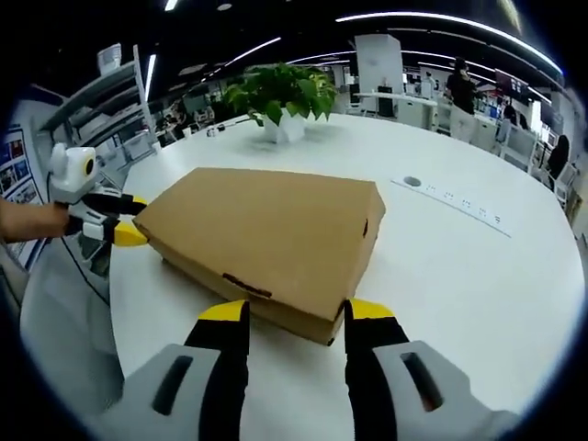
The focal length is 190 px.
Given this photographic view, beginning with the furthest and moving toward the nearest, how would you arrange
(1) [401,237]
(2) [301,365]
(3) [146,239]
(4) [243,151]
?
(4) [243,151] → (1) [401,237] → (3) [146,239] → (2) [301,365]

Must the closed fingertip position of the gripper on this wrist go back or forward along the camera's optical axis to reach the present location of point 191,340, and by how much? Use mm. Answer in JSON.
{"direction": "back", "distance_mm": 65}

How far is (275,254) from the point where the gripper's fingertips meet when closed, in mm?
39

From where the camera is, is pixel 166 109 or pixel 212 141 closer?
pixel 212 141

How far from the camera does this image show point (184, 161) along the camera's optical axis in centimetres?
71.4

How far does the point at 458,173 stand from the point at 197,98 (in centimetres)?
686.0

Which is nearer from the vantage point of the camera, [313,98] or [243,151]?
[313,98]

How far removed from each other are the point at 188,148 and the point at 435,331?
1.181 meters

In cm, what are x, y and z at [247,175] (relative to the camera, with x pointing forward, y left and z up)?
(23.2, 5.9, 5.1)

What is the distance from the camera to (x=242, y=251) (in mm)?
138

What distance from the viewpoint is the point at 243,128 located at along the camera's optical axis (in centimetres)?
100.8

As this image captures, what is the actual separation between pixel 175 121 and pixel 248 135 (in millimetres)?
5486

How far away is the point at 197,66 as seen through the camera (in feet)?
13.911

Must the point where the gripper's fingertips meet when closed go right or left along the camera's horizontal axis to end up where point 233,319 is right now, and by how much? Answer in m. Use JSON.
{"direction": "left", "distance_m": 0.042}

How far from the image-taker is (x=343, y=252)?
4.97 inches

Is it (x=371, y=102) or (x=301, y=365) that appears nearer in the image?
(x=301, y=365)

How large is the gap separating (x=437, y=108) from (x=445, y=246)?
9.531ft

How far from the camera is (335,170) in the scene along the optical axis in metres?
0.423

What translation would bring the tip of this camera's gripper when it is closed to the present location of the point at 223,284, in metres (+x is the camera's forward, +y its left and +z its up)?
(0.004, 0.065, 0.005)

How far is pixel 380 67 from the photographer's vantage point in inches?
144.69

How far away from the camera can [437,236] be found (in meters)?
0.231

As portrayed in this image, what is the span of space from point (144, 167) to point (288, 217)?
117.6 centimetres

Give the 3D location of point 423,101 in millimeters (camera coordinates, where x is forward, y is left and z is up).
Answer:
(2006, -1882, 1704)

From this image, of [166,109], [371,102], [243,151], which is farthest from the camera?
[166,109]

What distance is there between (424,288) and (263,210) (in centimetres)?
20.0

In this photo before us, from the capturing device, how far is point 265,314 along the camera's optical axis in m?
0.129

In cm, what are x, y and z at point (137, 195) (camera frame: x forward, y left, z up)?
(53.8, 58.3, 8.1)
